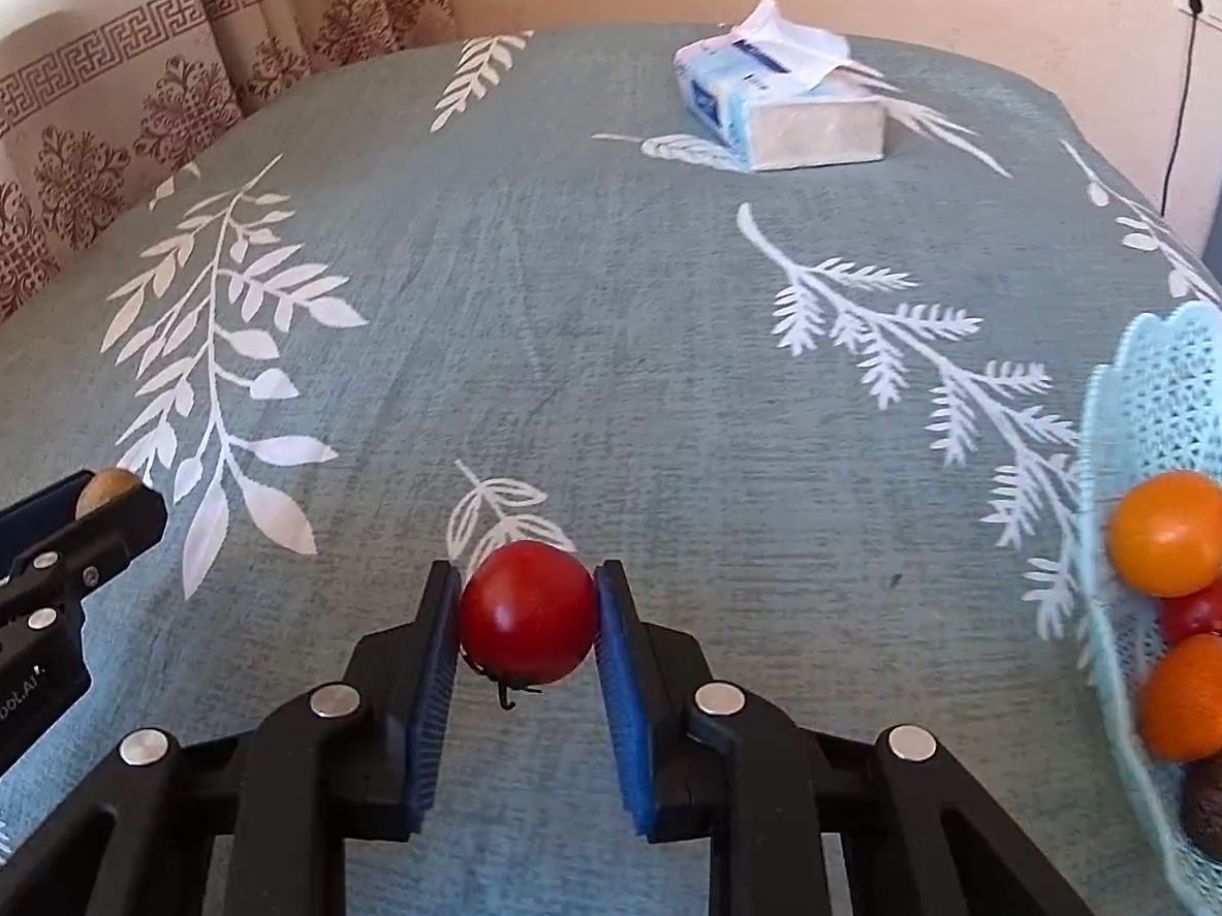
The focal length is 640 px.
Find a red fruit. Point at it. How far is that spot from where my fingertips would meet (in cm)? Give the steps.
Where the fingertips would meet: pixel (525, 599), depth ≈ 12.9 cm
Red fruit: pixel (530, 601), depth ≈ 10.6 cm
Ahead = object depth - fingertip depth = 10.6 - 12.9 = -2.3 cm
Right of the fingertips ≈ 0.1 cm
Down from the fingertips ≈ -0.6 cm
Total distance = sqrt(ahead^2 + right^2 + down^2) = sqrt((-2.3)^2 + 0.1^2 + (-0.6)^2) = 2.4 cm
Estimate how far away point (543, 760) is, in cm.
14.3
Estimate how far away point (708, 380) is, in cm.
22.2
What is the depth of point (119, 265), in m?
0.375
